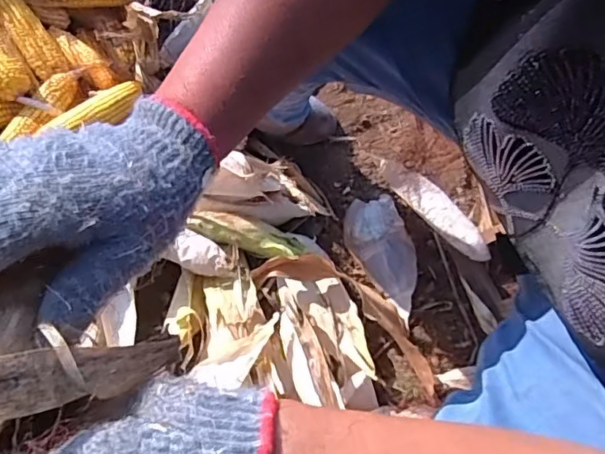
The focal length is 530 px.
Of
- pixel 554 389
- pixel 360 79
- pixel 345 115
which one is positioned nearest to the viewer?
pixel 554 389

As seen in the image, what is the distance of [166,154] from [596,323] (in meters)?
0.240

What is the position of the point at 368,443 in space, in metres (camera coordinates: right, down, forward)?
(0.026, 0.090, 0.247)

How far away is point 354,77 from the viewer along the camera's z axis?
0.462 m

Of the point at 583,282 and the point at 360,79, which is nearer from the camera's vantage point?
the point at 583,282

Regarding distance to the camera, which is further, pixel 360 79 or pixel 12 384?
pixel 360 79

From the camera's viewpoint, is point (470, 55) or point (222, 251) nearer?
point (470, 55)

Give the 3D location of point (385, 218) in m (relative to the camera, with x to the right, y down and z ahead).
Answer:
(0.112, -0.017, 0.768)

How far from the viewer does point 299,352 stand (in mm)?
711

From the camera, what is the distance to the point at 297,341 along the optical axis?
71.4 cm

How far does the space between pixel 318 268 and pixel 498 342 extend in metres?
0.326

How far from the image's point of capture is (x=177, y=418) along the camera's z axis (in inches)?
8.97

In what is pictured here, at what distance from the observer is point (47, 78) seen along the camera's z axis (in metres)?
0.732

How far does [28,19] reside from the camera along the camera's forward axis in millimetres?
725

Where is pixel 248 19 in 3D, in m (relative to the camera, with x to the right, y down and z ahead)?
(-0.033, -0.124, 0.297)

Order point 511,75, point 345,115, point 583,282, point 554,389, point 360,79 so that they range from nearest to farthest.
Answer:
point 511,75, point 583,282, point 554,389, point 360,79, point 345,115

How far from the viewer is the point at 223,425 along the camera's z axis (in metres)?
0.231

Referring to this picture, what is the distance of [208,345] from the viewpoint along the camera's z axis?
70.7 cm

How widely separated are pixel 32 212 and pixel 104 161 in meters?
0.046

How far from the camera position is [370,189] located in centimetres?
79.1

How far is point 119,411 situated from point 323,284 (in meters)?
0.541

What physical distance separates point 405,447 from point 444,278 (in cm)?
54.0

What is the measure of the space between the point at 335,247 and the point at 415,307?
135 mm
